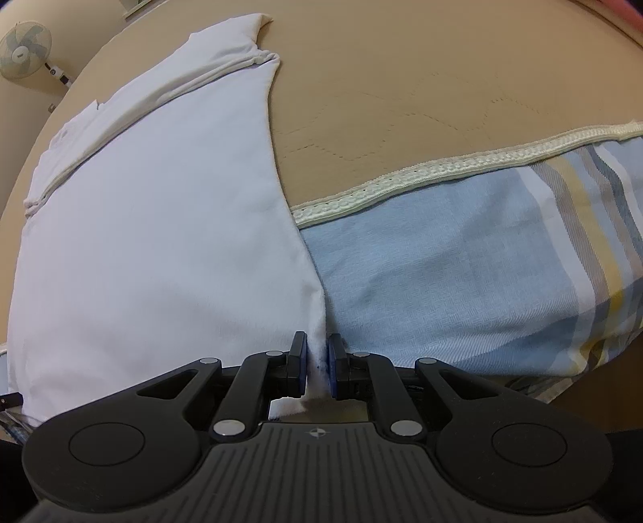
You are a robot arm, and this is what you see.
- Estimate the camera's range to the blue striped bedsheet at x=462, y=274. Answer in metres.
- 0.154 metres
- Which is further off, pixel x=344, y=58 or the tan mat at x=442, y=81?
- Pixel x=344, y=58
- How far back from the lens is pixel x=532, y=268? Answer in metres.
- 0.143 metres
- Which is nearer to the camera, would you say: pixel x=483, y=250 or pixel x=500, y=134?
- Pixel x=483, y=250
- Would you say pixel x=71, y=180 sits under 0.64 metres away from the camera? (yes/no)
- Yes
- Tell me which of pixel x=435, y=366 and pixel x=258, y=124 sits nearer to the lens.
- Pixel x=435, y=366
